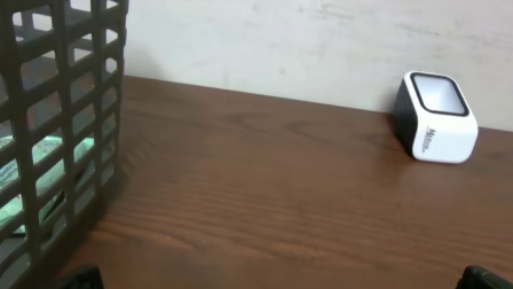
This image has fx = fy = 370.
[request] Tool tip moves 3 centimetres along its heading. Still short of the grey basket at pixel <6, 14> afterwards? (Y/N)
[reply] Y
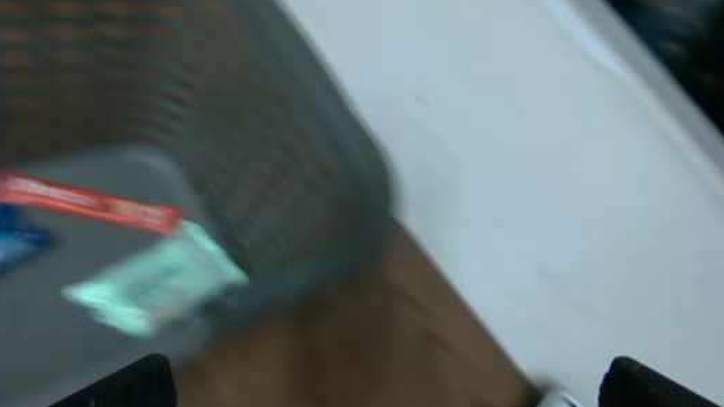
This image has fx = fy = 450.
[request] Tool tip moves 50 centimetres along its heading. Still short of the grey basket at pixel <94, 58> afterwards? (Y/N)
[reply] N
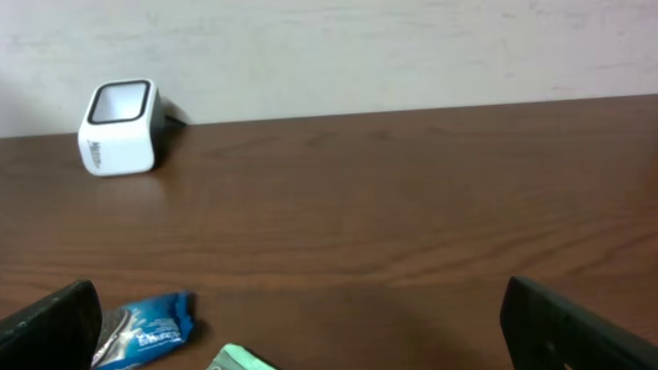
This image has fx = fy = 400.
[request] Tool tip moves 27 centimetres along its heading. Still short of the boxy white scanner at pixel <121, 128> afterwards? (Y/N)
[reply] Y
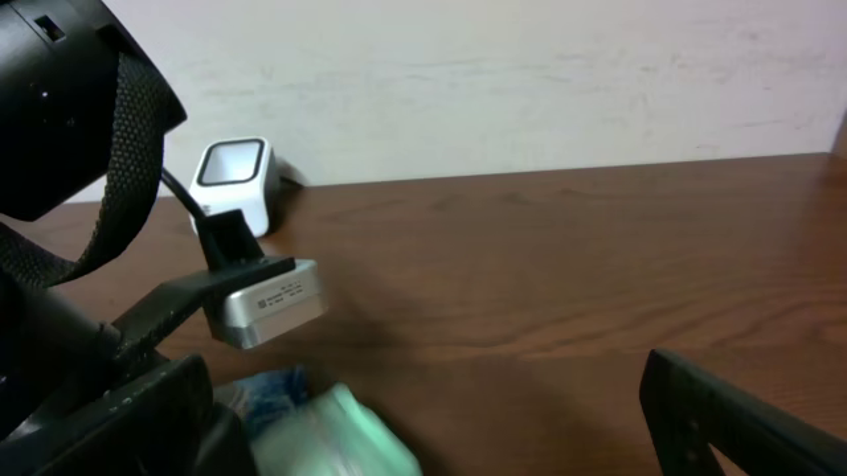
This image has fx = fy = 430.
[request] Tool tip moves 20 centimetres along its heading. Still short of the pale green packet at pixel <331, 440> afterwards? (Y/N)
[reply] N
